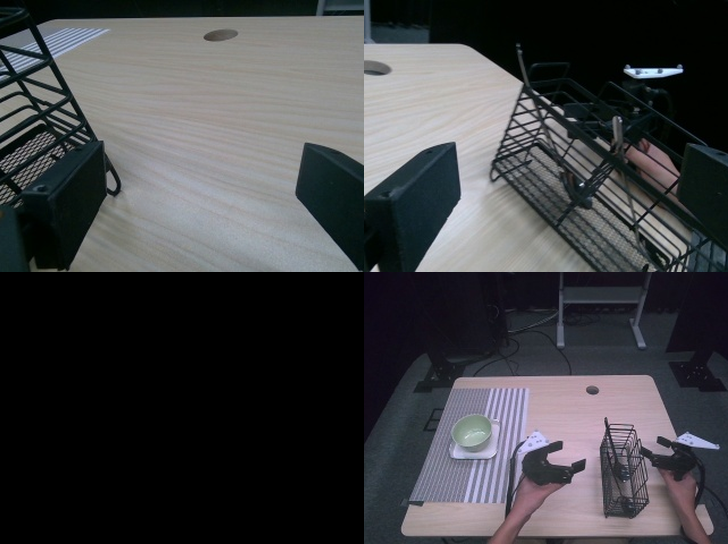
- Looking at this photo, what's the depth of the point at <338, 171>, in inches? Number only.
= 3.0
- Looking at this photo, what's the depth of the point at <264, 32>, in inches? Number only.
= 13.5
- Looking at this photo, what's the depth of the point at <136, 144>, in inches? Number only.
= 8.0
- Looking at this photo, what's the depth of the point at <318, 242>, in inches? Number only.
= 4.8
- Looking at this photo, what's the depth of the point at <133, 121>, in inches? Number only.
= 9.0
